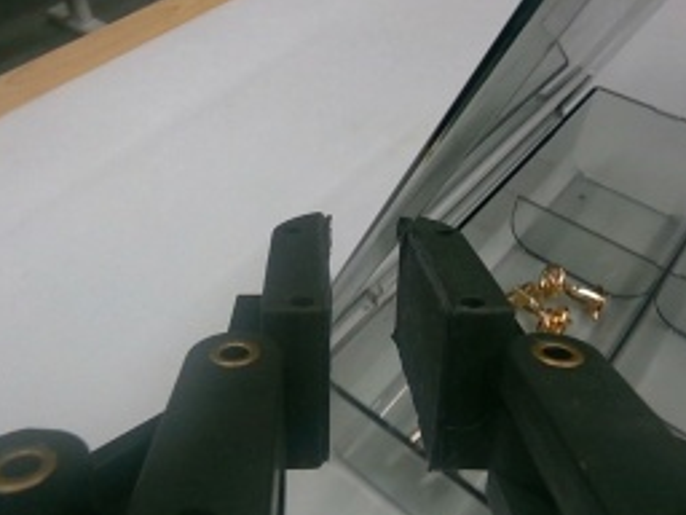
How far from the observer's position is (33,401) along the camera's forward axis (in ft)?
0.648

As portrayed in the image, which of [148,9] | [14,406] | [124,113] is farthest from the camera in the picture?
[148,9]

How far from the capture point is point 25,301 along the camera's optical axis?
0.226m

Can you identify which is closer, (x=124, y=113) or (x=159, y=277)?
(x=159, y=277)

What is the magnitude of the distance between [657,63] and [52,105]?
347mm

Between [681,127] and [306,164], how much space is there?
0.159m

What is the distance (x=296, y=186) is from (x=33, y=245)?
0.118m

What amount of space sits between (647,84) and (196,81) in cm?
25.3

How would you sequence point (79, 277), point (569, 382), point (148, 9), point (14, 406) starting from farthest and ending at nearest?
point (148, 9) → point (79, 277) → point (14, 406) → point (569, 382)

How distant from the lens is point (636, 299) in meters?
0.228

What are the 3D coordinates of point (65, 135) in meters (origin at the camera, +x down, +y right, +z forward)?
(-0.063, -0.143, 0.297)

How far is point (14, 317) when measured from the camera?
22.1 centimetres

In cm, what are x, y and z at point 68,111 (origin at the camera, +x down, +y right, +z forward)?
(-7.9, -14.8, 31.1)

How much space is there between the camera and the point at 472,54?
35.3 centimetres

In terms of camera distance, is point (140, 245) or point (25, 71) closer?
point (140, 245)

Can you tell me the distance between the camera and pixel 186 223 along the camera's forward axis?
10.07 inches

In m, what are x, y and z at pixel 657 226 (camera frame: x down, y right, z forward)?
(-0.013, 0.136, 0.256)

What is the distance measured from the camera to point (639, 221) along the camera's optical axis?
258mm

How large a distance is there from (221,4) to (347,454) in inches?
14.37

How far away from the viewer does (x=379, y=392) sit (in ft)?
0.654

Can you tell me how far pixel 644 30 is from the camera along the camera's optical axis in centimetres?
37.5

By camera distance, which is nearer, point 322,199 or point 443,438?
point 443,438

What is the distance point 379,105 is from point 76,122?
0.528ft
